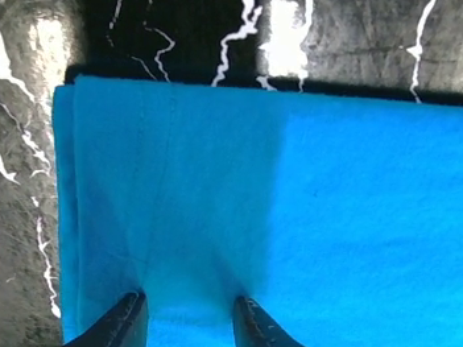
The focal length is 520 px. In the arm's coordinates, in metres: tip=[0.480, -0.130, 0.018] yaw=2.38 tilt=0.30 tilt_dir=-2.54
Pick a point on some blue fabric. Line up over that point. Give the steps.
Blue fabric: at (426, 244)
Where the gripper would land: (185, 293)
Error right in the picture ≈ 0.068 m
Error up in the picture ≈ 0.017 m
Picture right, in the arm's axes = (cos(yaw), sin(yaw)) = (cos(2.38), sin(2.38)) = (-0.724, 0.690)
Picture up, in the arm's axes = (-sin(yaw), cos(yaw)) = (-0.690, -0.724)
Move = error right * picture right + error up * picture up = 0.068 * (-0.724, 0.690) + 0.017 * (-0.690, -0.724) = (-0.061, 0.035) m
New position = tip + move = (0.480, -0.130) + (-0.061, 0.035) = (0.419, -0.095) m
Length of the move = sqrt((-0.061)^2 + 0.035^2) = 0.070 m
Already lined up (within 0.02 m)? 0.070 >= 0.02, so no
